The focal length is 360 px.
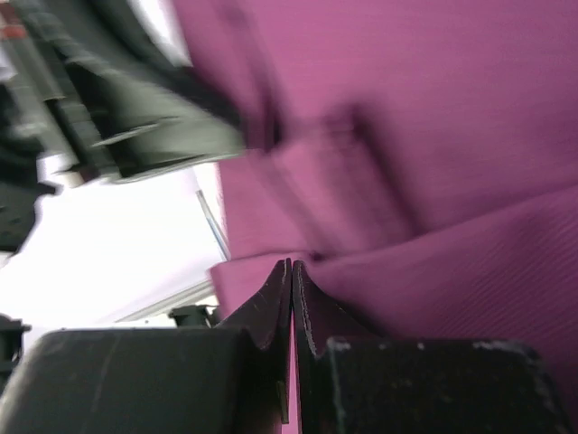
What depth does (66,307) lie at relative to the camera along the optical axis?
2.580 ft

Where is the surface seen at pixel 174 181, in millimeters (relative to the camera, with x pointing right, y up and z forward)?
(-251, 86, 733)

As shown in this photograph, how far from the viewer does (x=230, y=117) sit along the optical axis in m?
0.166

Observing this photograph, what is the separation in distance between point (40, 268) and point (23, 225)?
53.5cm

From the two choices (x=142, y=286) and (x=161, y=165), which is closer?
(x=161, y=165)

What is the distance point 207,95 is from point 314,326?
13.4 centimetres

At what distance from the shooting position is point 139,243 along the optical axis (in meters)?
0.790

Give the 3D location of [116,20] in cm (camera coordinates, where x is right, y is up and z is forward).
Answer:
(-9.0, 10.1, 17.5)

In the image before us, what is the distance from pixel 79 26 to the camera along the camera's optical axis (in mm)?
160

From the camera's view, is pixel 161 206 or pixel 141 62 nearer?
pixel 141 62

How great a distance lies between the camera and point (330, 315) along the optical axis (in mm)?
87

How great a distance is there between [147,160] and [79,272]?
68.9 cm

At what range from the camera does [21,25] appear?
0.523 ft

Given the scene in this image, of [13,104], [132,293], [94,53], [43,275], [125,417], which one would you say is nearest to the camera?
[125,417]

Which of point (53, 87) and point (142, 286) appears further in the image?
point (142, 286)

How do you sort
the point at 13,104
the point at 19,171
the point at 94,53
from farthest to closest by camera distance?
the point at 19,171 → the point at 13,104 → the point at 94,53

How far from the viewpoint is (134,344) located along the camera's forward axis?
0.033 metres

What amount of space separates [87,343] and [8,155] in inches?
11.20

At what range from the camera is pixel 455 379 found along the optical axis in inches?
1.21

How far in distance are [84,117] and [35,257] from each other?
2.150 ft

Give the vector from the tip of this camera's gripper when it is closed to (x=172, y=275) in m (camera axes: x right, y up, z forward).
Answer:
(-0.316, -0.116, 0.755)

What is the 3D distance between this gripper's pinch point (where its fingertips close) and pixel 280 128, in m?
0.060

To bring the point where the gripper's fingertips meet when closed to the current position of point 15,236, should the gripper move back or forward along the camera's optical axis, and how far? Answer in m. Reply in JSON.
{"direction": "forward", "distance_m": 0.121}

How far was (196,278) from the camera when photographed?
960mm

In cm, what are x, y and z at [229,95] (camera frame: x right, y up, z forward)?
(-3.2, 6.2, 17.2)

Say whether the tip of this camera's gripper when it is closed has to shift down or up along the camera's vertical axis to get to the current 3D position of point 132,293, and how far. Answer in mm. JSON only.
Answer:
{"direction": "down", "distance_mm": 155}

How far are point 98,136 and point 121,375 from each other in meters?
0.180
